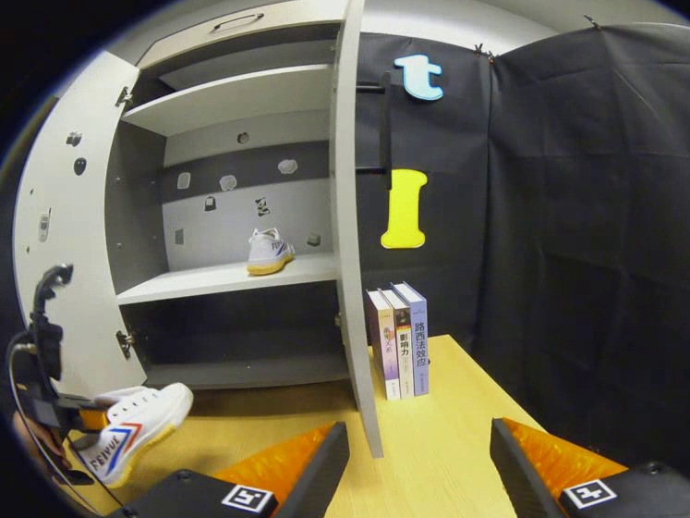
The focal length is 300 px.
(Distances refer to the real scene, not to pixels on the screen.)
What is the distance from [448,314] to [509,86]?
1.116 m

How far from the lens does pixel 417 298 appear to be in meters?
0.595

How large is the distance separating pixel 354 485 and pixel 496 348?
3.016ft

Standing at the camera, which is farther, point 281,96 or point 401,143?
point 401,143

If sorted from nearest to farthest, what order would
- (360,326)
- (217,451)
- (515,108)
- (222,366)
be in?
1. (360,326)
2. (217,451)
3. (222,366)
4. (515,108)

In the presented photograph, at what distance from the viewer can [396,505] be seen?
0.277 m

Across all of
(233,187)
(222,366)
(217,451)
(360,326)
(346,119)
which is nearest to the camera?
(346,119)

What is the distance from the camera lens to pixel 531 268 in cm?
85.5

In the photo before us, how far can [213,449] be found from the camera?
429 mm

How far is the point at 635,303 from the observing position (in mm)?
466

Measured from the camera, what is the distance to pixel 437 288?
1.060 metres

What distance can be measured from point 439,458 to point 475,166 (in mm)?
1086

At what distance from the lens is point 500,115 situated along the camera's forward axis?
0.931m

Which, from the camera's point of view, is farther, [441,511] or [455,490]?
[455,490]

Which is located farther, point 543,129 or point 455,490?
point 543,129

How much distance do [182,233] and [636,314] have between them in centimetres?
124.1

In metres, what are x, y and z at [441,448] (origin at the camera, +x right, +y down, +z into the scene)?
(0.150, 0.368, 0.389)

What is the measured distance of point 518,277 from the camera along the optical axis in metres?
0.914

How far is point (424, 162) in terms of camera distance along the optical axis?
0.983 meters

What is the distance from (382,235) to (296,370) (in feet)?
2.010

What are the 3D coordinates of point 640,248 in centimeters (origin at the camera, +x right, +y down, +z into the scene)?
(71.7, -6.5, 45.7)

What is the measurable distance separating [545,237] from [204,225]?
102.1 centimetres

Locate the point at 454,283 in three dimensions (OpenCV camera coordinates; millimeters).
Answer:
(422, 103, 1076)
